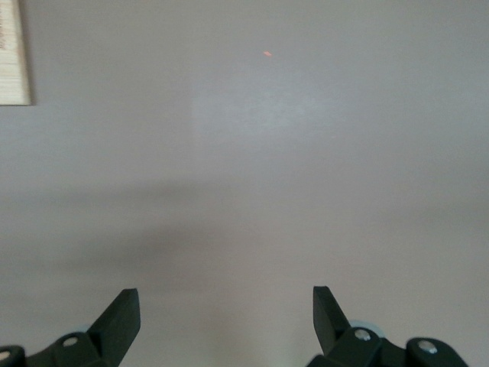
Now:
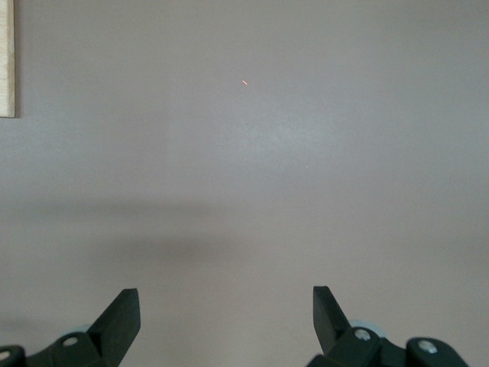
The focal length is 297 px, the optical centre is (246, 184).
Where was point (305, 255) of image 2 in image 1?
[335, 225]
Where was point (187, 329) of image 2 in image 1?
[225, 305]
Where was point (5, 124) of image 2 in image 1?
[22, 112]
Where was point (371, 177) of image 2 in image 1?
[397, 143]
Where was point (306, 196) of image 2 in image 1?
[334, 166]
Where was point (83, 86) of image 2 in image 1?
[100, 67]
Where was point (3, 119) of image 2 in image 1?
[19, 108]
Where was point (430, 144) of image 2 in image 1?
[453, 106]
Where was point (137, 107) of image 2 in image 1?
[158, 86]
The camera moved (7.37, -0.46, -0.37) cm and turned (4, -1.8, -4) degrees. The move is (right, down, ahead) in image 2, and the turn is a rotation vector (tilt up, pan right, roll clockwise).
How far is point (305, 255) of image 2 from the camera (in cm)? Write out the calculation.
In image 1: (335, 225)
Lens distortion: small
With the camera's turn undone = (335, 225) rotated by (-4, 1.8, 4) degrees = (343, 253)
Shift in x = 343 - 305 = 38 px
Pixels from centre = 343 - 246 = 97 px
Depth = (focal length * move right - pixels from centre * move ahead) / shift = (297 * 7.37 - 97 * (-0.37)) / 38 = (2188.89 - (-35.89)) / 38 = 2224.78 / 38 = 58.5 cm
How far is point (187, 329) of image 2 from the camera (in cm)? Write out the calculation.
In image 1: (225, 305)
Lens distortion: small
With the camera's turn undone = (225, 305) rotated by (-4, 1.8, 4) degrees = (224, 328)
Shift in x = 224 - 187 = 37 px
Pixels from centre = 224 - 246 = -22 px
Depth = (focal length * move right - pixels from centre * move ahead) / shift = (297 * 7.37 - (-22) * (-0.37)) / 37 = (2188.89 - 8.14) / 37 = 2180.75 / 37 = 58.9 cm
